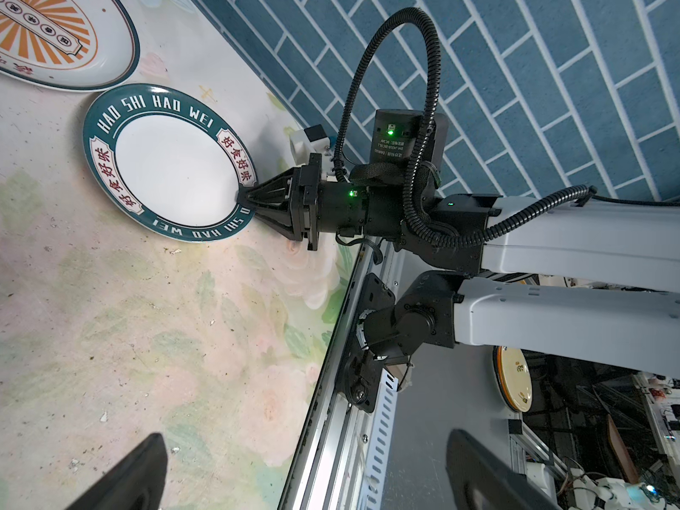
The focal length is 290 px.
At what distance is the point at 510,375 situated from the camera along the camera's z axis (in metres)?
0.696

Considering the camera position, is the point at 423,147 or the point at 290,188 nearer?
the point at 423,147

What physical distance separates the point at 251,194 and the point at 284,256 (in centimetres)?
8.7

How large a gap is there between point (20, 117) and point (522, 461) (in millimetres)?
977

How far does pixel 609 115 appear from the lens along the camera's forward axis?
479mm

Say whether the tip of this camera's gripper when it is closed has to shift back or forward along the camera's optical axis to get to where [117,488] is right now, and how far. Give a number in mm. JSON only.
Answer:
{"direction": "back", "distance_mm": 30}

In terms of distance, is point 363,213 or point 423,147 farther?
point 363,213

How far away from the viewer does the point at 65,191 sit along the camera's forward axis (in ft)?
0.758

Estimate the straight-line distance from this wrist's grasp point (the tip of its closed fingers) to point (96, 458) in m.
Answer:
0.215

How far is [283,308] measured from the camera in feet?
1.162

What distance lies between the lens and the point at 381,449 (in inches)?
15.22

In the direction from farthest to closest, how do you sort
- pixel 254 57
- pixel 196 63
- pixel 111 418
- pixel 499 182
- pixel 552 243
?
pixel 499 182
pixel 254 57
pixel 196 63
pixel 552 243
pixel 111 418

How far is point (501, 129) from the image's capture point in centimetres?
52.2

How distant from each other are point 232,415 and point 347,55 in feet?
1.731

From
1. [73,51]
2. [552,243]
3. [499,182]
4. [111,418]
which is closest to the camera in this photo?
[111,418]

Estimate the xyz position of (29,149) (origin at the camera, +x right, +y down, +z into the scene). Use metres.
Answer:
(-0.270, -0.087, 0.223)

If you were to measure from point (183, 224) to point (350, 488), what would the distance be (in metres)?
0.352

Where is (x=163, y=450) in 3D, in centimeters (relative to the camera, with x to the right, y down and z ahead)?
(-5.5, 5.7, 7.8)

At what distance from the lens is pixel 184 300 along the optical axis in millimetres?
271

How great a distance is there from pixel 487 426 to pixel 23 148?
2.648 feet

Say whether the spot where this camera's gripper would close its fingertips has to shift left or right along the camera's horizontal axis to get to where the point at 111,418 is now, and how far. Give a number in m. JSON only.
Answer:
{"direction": "left", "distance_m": 0.171}

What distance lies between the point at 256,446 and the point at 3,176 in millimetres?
316

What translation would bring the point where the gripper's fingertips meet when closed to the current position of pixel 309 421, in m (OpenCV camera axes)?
(-0.027, 0.135, 0.250)

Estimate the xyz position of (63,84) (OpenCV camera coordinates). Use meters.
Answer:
(-0.270, -0.156, 0.259)

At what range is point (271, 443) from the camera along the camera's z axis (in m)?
0.285

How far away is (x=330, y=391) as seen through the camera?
1.176 feet

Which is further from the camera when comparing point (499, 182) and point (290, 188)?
point (499, 182)
